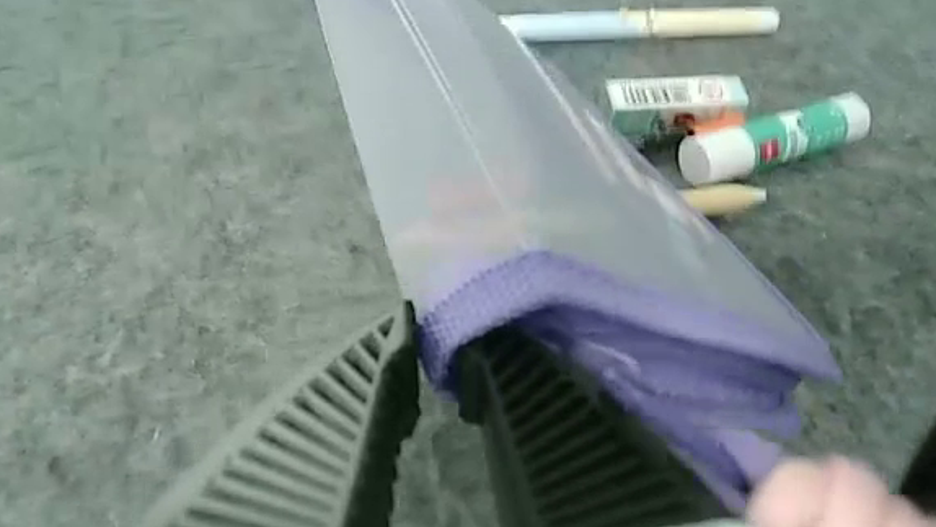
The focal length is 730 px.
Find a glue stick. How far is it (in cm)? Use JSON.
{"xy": [772, 141], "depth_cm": 28.5}
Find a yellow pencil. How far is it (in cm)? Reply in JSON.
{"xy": [724, 199], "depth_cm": 27.5}
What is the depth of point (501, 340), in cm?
11.6
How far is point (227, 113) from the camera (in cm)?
29.7
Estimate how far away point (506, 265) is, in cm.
11.6
